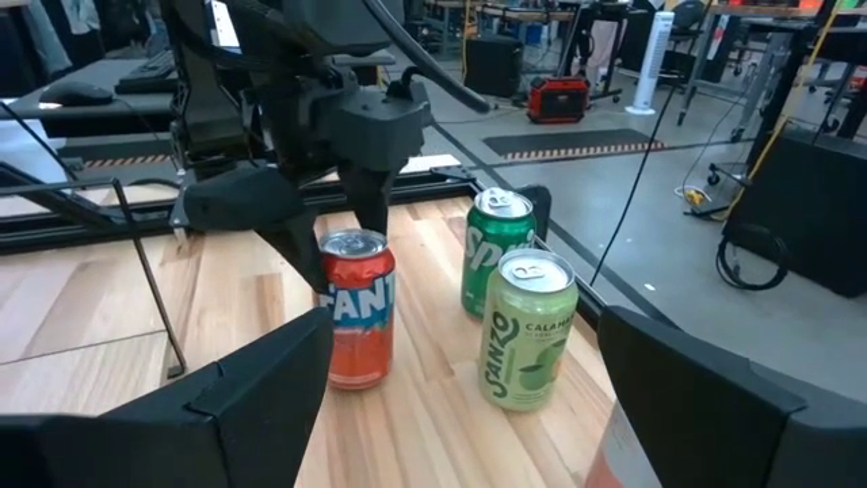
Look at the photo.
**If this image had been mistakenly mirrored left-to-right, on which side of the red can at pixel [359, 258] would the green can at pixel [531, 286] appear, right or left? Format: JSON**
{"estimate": "left"}

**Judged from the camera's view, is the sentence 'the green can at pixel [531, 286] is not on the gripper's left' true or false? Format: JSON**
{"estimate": "true"}

